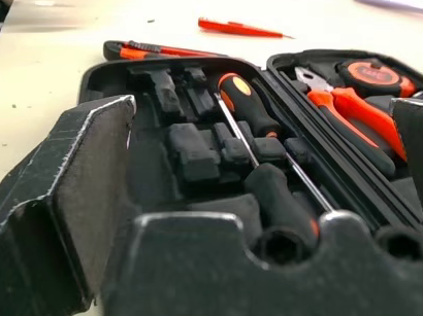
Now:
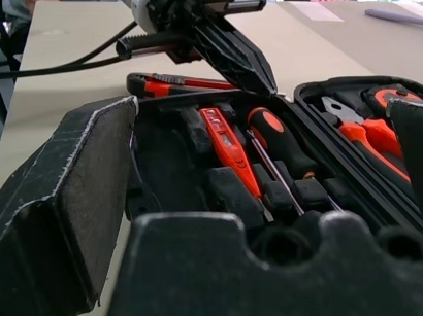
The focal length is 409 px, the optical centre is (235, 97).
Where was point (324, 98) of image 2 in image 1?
[297, 68]
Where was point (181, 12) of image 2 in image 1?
moved
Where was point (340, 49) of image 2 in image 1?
[324, 29]
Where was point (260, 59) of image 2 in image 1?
moved
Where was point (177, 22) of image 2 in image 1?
moved
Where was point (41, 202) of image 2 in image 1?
on the gripper
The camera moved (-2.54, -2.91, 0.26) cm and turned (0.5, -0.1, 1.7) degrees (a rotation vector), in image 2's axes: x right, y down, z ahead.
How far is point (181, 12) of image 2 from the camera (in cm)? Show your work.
Match in image 1: it moved, so can't triangulate
Estimated depth ≈ 28.9 cm
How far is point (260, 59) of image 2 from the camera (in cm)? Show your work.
Match in image 1: it moved, so can't triangulate
Estimated depth ≈ 29.4 cm
